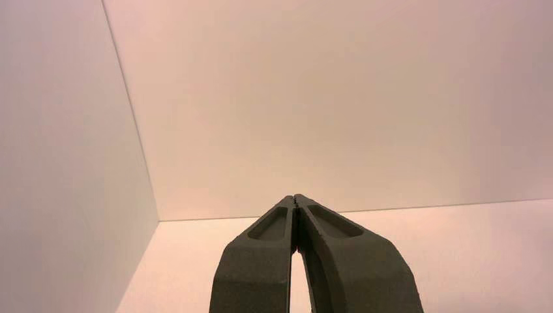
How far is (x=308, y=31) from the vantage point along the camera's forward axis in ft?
1.755

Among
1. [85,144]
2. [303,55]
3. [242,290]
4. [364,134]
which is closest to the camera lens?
[242,290]

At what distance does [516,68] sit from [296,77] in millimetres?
460

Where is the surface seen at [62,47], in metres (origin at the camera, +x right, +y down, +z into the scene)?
(-0.303, -0.159, 0.398)

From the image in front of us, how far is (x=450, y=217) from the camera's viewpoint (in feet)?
2.267

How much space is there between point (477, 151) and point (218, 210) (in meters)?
0.647

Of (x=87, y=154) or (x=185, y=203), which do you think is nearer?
(x=87, y=154)

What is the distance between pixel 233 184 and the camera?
685 millimetres

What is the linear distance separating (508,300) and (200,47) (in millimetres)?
732

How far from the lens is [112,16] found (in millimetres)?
511

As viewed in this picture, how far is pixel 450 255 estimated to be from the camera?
23.28 inches

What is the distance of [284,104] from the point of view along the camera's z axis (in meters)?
0.598

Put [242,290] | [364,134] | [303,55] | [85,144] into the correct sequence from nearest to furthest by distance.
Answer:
[242,290]
[85,144]
[303,55]
[364,134]

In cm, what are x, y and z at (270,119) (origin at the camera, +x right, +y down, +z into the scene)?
(-1.1, -8.6, 61.2)

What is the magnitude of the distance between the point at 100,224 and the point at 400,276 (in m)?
0.525

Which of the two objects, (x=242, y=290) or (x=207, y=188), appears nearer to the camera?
(x=242, y=290)

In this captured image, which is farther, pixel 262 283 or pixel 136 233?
pixel 136 233

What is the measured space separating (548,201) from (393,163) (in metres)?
0.447

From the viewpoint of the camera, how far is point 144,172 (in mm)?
639

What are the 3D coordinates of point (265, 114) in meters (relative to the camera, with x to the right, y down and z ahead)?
(-0.023, -0.095, 0.606)

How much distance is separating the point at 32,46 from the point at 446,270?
2.517ft

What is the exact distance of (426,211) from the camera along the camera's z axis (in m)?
0.712

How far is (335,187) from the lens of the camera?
2.295 feet
